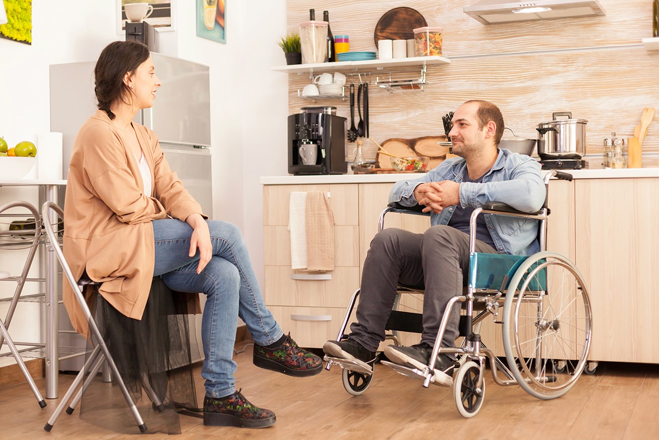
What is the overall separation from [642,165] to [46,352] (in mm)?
2680

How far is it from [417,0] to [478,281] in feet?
6.52

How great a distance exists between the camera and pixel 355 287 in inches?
137

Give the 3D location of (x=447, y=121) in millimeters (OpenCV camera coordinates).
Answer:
(551, -460, 3557)

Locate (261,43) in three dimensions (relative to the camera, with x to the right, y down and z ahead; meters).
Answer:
(-0.38, -0.98, 4.25)

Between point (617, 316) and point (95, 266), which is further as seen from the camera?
point (617, 316)

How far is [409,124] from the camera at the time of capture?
397 centimetres

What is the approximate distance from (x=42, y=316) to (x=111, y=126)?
1314 millimetres

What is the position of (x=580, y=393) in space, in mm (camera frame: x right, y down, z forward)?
(932, 643, 2828)

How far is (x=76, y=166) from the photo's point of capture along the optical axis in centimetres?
231

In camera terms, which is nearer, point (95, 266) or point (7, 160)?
point (95, 266)

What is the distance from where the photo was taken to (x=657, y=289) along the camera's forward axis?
3.05 m

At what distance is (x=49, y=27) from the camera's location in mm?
3307

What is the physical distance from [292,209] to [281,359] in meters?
1.18

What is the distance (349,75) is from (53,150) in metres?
1.64

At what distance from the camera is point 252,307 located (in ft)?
7.94

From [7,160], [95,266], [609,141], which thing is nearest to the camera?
[95,266]

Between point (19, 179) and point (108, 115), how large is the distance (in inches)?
23.3

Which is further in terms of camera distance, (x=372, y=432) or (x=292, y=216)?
(x=292, y=216)

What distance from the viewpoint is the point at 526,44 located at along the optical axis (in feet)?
12.3

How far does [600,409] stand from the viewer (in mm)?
2588

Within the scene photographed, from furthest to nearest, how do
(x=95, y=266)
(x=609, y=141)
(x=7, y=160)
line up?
(x=609, y=141) → (x=7, y=160) → (x=95, y=266)

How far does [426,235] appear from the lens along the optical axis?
2.52 metres
